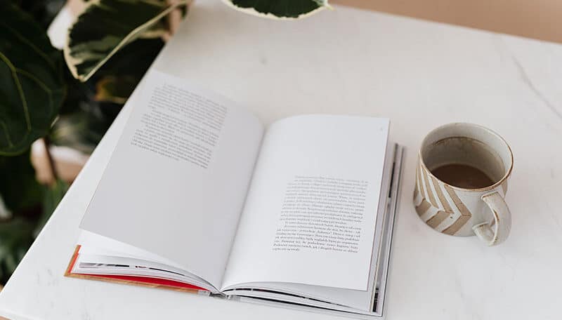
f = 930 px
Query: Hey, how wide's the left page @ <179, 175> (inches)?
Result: roughly 5.2 in
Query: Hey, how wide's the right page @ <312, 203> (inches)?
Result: roughly 4.8 in
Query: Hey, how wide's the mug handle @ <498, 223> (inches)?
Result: roughly 1.3 in
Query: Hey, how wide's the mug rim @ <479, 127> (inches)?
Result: roughly 3.2 in
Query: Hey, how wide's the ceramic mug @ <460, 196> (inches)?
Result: roughly 3.5 in
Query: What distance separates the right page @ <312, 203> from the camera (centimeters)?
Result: roughly 85.3 cm
